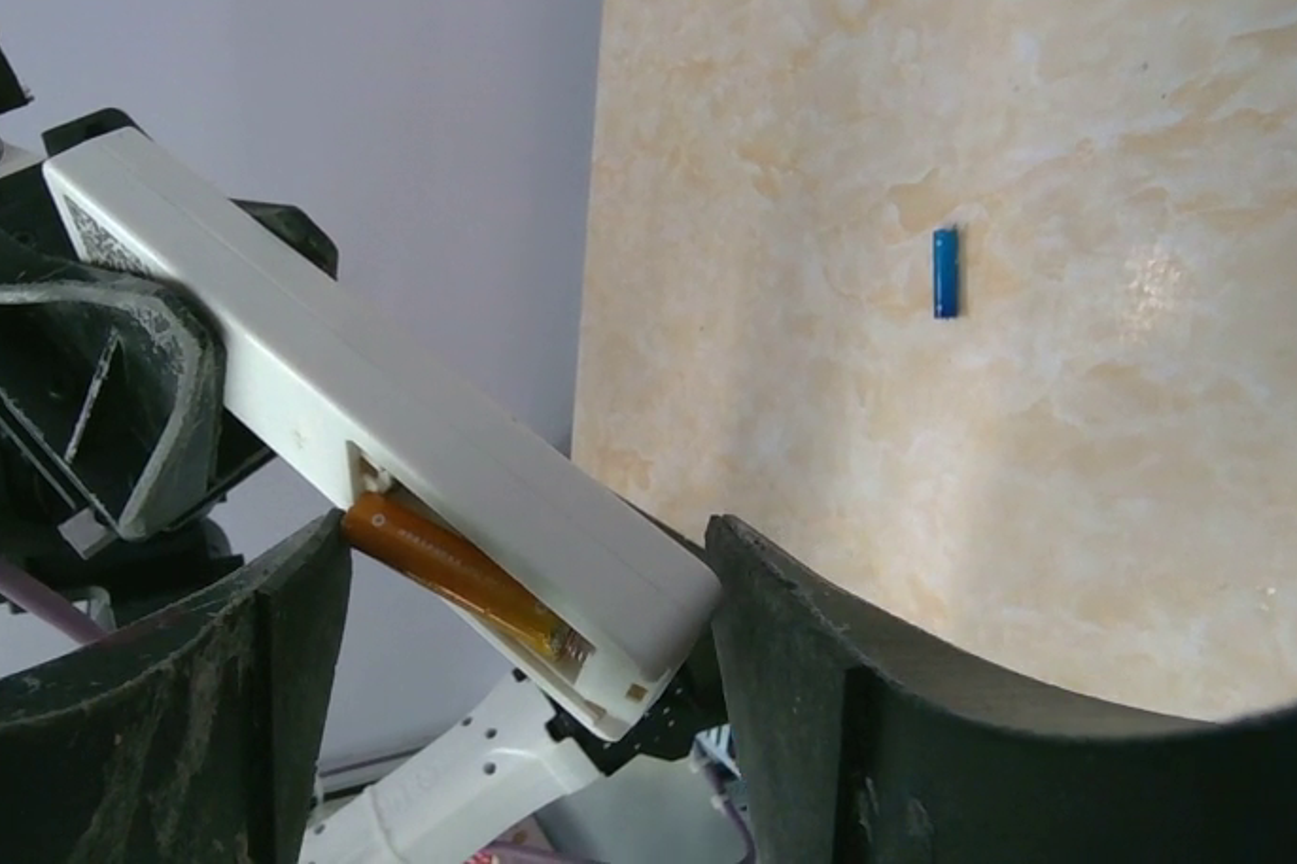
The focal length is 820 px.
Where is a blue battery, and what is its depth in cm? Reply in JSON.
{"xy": [948, 244], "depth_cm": 39.2}
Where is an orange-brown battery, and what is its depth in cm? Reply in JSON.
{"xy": [413, 543], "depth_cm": 13.5}
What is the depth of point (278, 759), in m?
0.107
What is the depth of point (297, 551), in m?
0.119
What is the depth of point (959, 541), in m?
0.404
